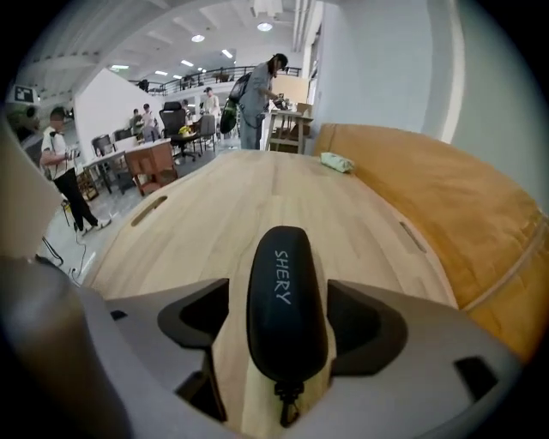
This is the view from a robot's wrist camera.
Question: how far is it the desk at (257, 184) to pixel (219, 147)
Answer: approx. 3.170 meters

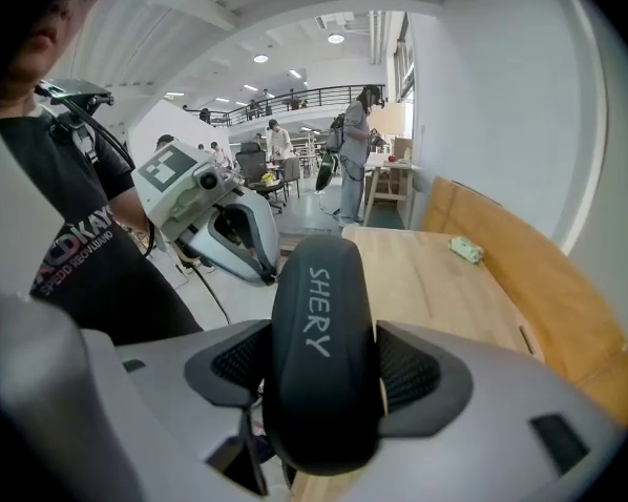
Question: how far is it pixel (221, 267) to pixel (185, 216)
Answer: approx. 0.070 meters

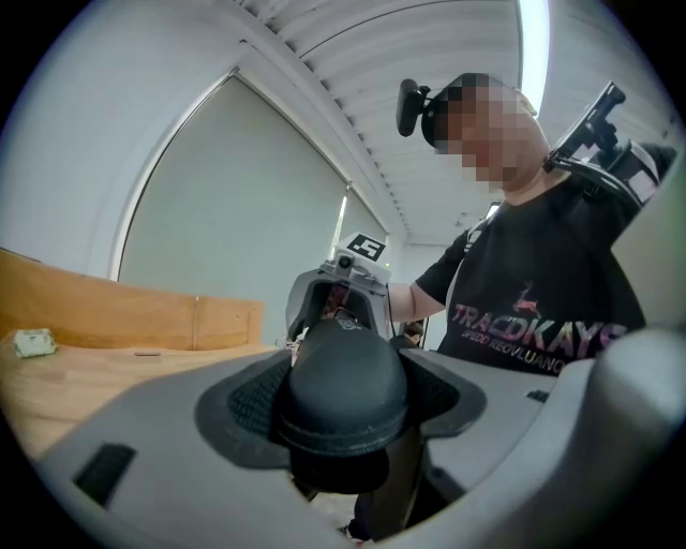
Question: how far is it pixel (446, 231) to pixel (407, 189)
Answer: approx. 1.688 meters

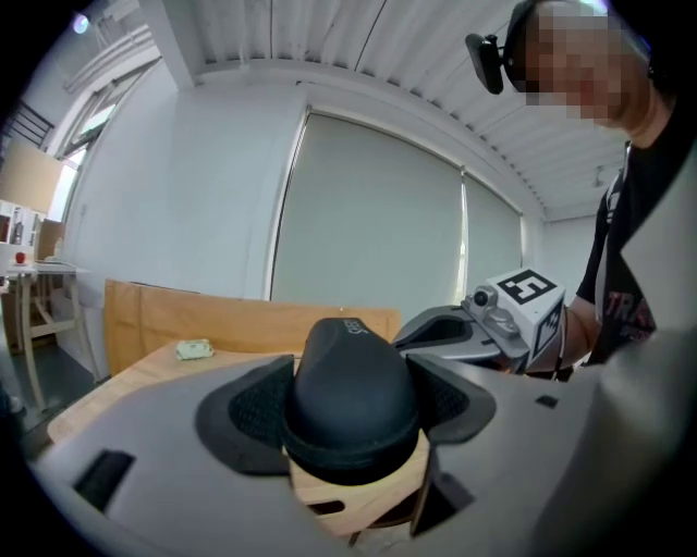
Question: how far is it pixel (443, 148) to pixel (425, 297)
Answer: approx. 1.548 meters

